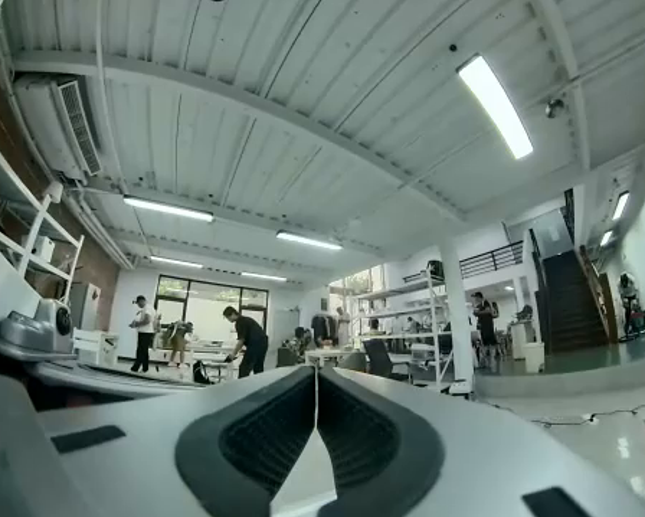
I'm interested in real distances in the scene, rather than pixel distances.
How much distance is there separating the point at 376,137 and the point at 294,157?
0.935 metres

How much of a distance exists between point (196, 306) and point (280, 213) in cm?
354.4

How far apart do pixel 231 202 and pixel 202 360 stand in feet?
10.333

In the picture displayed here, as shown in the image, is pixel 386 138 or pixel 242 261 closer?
pixel 386 138

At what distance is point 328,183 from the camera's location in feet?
9.177

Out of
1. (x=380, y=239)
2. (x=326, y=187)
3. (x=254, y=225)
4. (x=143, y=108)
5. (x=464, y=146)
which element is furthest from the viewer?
(x=380, y=239)

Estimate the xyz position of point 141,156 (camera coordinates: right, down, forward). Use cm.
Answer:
(-220.6, -126.2, 205.4)

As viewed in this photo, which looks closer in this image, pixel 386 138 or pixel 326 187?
pixel 386 138

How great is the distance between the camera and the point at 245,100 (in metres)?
1.509

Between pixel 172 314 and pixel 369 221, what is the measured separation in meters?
5.328

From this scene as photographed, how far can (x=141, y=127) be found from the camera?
5.553 feet

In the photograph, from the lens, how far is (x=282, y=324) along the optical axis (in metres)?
5.152

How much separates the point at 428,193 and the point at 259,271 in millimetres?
4048

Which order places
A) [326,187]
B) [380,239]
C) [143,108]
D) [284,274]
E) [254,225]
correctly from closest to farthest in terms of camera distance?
[143,108]
[326,187]
[254,225]
[380,239]
[284,274]

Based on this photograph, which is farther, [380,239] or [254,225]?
[380,239]

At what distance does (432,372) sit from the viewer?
306.3 cm

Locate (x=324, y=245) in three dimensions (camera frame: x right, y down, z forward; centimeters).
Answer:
(3.7, -22.2, 370.8)

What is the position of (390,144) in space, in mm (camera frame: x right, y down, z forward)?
(744, -1233, 2153)

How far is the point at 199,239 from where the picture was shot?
4323 millimetres

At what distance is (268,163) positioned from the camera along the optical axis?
2.419 m

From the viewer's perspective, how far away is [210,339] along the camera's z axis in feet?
16.063

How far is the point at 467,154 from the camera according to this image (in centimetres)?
217.0

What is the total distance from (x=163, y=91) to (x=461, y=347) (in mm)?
4854
